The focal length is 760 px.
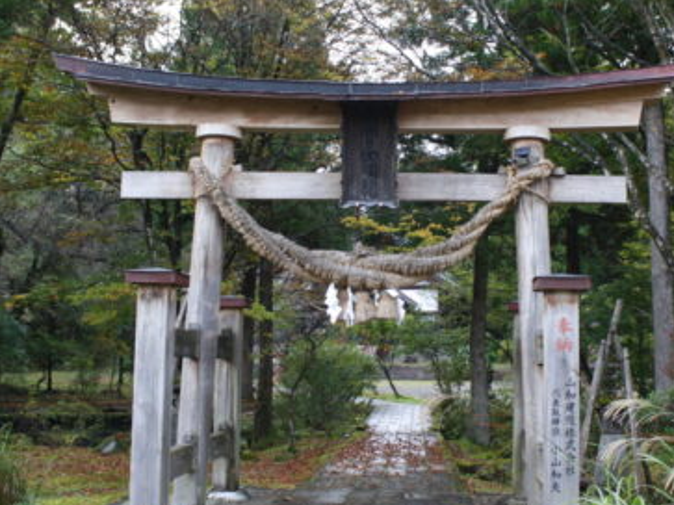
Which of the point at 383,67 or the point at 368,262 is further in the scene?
the point at 383,67

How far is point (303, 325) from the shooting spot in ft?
46.0

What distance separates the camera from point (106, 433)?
1358 cm

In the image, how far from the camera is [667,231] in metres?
8.31

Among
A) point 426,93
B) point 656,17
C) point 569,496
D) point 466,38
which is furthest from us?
point 466,38

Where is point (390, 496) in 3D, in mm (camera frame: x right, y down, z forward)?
(529, 2381, 7316)

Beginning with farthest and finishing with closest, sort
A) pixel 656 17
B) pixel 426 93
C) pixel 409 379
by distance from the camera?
1. pixel 409 379
2. pixel 656 17
3. pixel 426 93

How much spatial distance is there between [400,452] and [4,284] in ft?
39.0

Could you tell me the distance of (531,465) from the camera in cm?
545

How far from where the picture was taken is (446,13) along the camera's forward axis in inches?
423

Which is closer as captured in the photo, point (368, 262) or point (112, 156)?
point (368, 262)

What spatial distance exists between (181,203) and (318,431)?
15.5ft

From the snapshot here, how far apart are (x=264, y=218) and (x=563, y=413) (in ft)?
24.3

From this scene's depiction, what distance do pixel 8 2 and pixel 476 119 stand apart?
21.7 feet

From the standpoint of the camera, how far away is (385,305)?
5.94 meters

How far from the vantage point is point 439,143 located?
11867mm

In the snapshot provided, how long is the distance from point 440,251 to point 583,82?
1.70 meters

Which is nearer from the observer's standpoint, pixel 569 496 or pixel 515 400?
pixel 569 496

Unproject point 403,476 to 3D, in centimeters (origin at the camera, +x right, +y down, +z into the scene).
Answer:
(79, 262, 878)

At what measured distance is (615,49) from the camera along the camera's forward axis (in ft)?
31.8

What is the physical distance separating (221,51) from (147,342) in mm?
6406

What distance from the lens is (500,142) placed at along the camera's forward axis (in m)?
10.5

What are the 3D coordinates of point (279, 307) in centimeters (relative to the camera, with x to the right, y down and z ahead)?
(-99, 96, 1335)
